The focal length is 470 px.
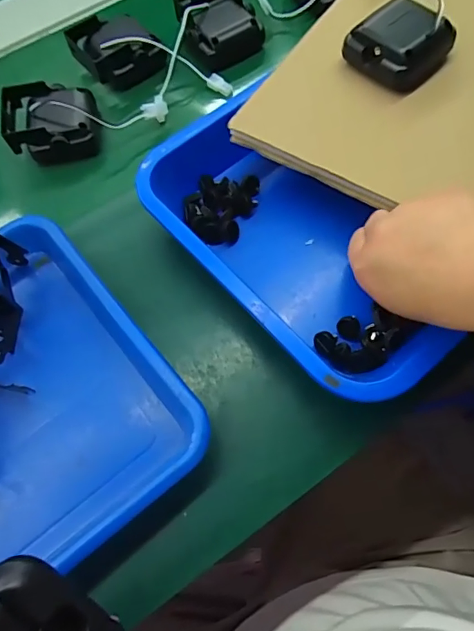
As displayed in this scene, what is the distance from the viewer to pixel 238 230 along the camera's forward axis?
38.0 cm

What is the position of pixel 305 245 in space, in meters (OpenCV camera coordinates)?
(0.056, -0.057, 0.377)

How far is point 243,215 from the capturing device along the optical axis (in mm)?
393

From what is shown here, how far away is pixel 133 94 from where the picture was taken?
0.50m

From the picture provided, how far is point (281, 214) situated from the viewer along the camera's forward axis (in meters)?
0.39

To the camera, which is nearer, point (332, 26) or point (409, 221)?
point (409, 221)

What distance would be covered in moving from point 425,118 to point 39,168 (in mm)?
348

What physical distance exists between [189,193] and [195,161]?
27mm

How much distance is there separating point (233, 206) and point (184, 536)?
0.813 ft

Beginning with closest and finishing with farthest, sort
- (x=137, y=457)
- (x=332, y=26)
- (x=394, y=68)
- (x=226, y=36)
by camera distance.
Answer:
(x=137, y=457)
(x=394, y=68)
(x=332, y=26)
(x=226, y=36)

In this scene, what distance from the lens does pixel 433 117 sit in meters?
0.35

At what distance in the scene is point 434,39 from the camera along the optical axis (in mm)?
356

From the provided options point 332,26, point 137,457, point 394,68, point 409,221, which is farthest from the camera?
point 332,26

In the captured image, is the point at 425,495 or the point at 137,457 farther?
the point at 425,495

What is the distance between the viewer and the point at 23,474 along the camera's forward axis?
1.046ft

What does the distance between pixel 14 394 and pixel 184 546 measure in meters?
0.16

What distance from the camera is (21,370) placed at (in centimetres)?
34.4

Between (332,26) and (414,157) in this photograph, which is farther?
(332,26)

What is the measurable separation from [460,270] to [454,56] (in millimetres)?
231

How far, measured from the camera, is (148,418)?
0.33 metres

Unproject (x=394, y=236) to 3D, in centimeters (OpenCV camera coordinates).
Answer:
(9.0, -4.5, 26.6)

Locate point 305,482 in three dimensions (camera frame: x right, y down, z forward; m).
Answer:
(0.046, 0.113, 0.314)

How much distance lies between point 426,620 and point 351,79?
0.41 m
